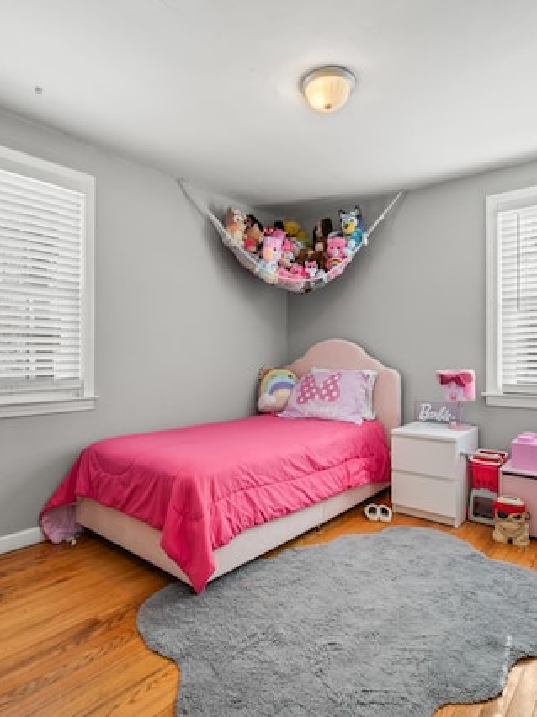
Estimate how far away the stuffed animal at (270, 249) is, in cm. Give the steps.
Edges: (278, 230), (270, 275)
True size ≈ 35.8 cm
Size in the image = √((278 - 270)² + (275 - 230)²) = 46 px
Focal length ≈ 460 px
Depth = focal length · true size / size in the image = 460 · 35.8 / 46 = 358.0 cm
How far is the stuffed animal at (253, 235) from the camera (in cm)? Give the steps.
Edges: (253, 214), (253, 253)
True size ≈ 30.3 cm
Size in the image = 253 - 214 = 39 px
Depth = focal length · true size / size in the image = 460 · 30.3 / 39 = 357.4 cm
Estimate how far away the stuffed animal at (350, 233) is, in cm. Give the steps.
Edges: (344, 210), (350, 254)
True size ≈ 34.9 cm
Size in the image = √((350 - 344)² + (254 - 210)²) = 44 px
Depth = focal length · true size / size in the image = 460 · 34.9 / 44 = 364.9 cm
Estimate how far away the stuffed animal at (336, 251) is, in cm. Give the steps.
Edges: (336, 235), (338, 268)
True size ≈ 26.5 cm
Size in the image = √((338 - 336)² + (268 - 235)²) = 33 px
Depth = focal length · true size / size in the image = 460 · 26.5 / 33 = 369.4 cm
